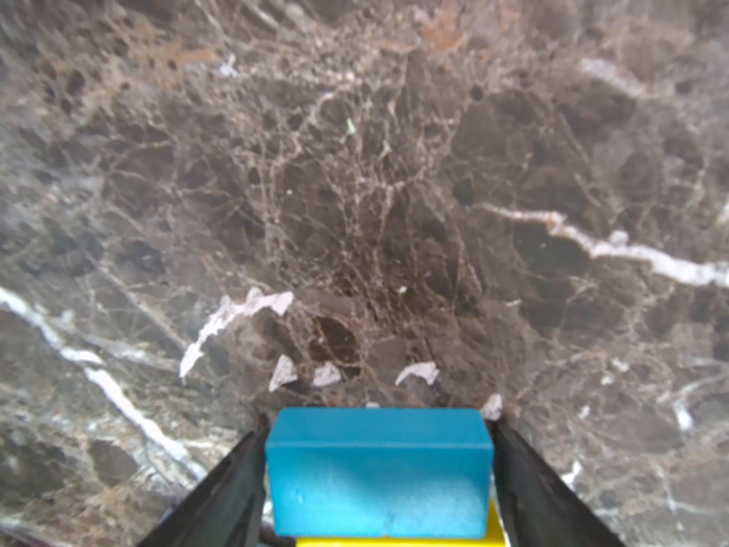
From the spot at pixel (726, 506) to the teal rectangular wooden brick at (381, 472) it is 117 millimeters.
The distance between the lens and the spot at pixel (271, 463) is 83 millimeters.
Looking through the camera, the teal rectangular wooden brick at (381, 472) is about 82 millimeters away.
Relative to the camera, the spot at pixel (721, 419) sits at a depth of 86 millimeters.
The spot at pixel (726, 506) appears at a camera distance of 94 millimeters.
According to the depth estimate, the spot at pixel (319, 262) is 83 millimeters from the camera.
